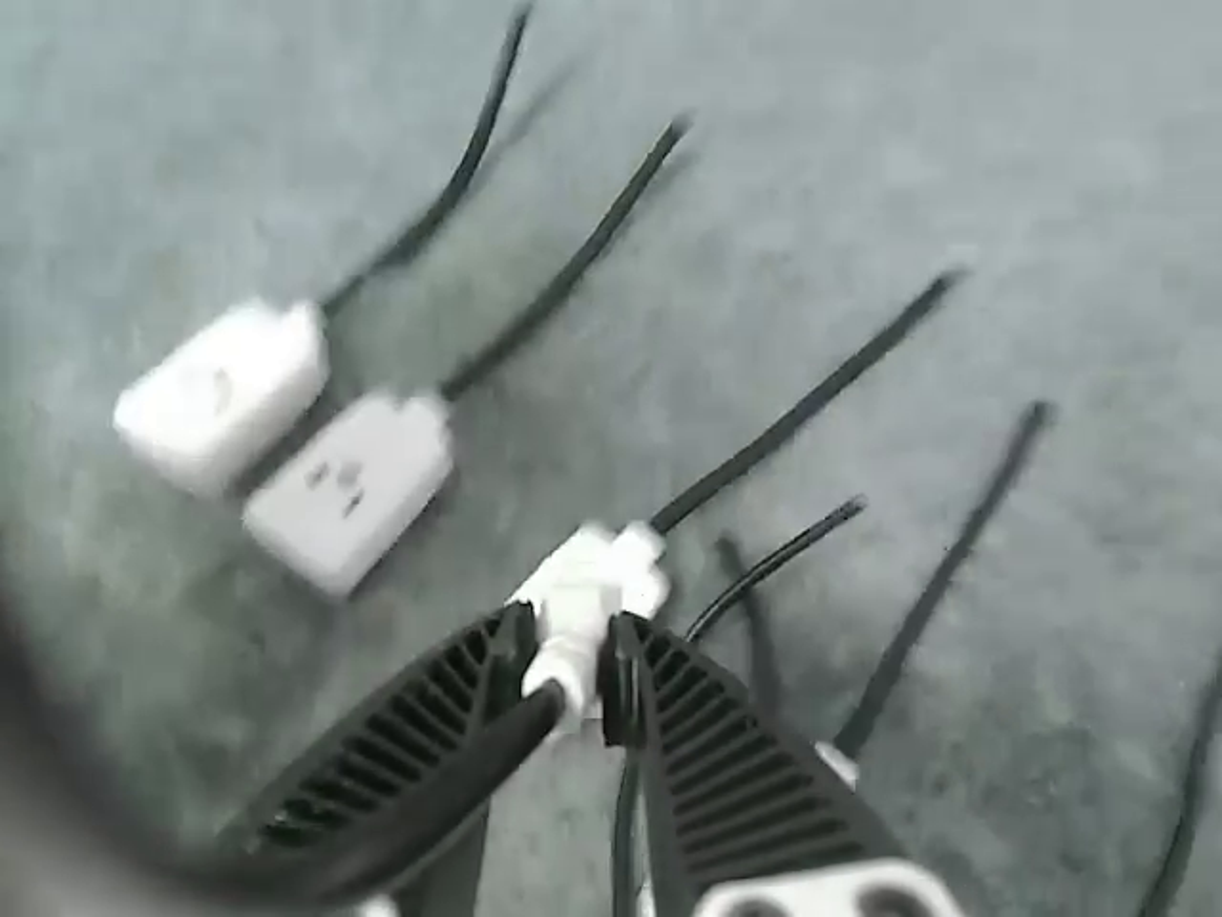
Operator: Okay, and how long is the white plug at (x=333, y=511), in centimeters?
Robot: It comes to about 6.0 centimeters.
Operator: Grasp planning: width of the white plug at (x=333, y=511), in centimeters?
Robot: Probably around 3.3 centimeters.
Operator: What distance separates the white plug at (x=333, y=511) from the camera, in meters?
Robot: The white plug at (x=333, y=511) sits about 0.219 meters away.
